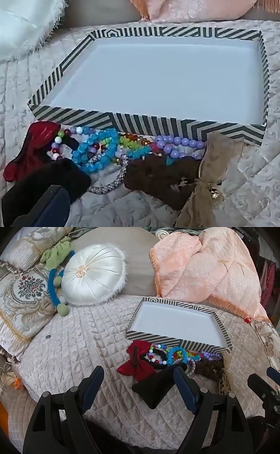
- camera range to the round cushion at pixel (x=8, y=11) (centimeters): 53.1
- 3D distance between the round cushion at pixel (x=8, y=11) and the surface at (x=278, y=182) (centimeters): 63.5
- camera range to the surface at (x=138, y=58) (centimeters): 45.2
